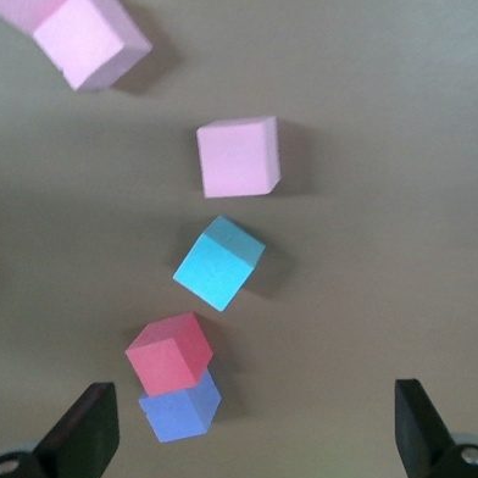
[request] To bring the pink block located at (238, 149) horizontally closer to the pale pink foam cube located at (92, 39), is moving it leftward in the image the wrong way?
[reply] no
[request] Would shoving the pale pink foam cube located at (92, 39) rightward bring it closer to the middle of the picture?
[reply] yes
